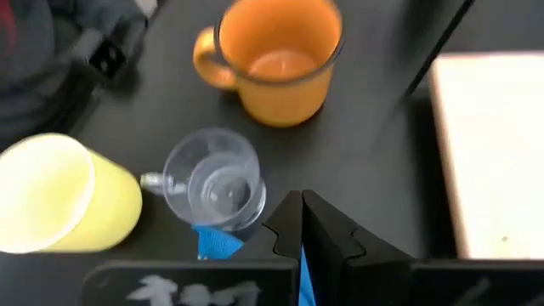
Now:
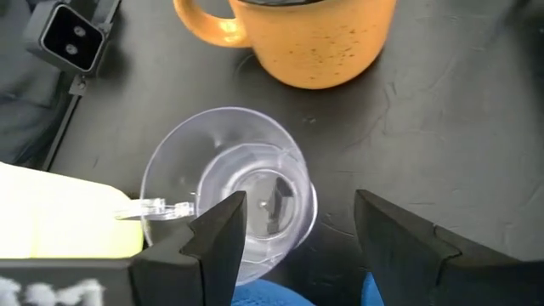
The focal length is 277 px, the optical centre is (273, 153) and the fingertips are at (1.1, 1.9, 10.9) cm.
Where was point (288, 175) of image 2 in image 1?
[249, 178]
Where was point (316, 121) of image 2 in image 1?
[274, 144]
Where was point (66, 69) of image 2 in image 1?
[93, 77]
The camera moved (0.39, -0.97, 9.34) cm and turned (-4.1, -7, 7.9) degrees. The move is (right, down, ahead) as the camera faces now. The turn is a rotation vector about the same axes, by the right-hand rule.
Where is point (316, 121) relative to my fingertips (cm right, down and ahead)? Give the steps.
Same point in image 1: (274, 144)
Lens distortion: small, but the point shifts too little to triangulate reliably
Depth: about 19.7 cm
Right of the camera = (x - centre x) * depth / focal length = (316 - 273) * 19.7 / 277 = 3.1 cm
Down from the camera = (y - centre y) * depth / focal length = (121 - 153) * 19.7 / 277 = -2.3 cm
From the fingertips = (right, down, depth) - fingertips = (3.1, -2.3, 19.7) - (1.1, 1.9, 10.9) = (2.0, -4.2, 8.8) cm
Between the fingers? no
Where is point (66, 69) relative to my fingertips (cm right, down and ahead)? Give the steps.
Same point in image 1: (93, 77)
Lens distortion: small
Corrected for the turn = (93, 77) rotated by (4.1, 7, -7.9) degrees = (126, 84)
Disparity in x = 126 - 66 = 60 px
Pixels from centre = 126 - 273 = -147 px
Depth = (focal length * move right - pixels from centre * move ahead) / disparity = (277 * 0.39 - (-147) * 9.34) / 60 = (108.03 - (-1372.98)) / 60 = 1481.01 / 60 = 24.7 cm
Right of the camera: about -18.7 cm
Down from the camera: about -7.6 cm
From the fingertips = (right, down, depth) - fingertips = (-18.7, -7.6, 24.7) - (1.1, 1.9, 10.9) = (-19.8, -9.5, 13.8) cm
Between the fingers? no
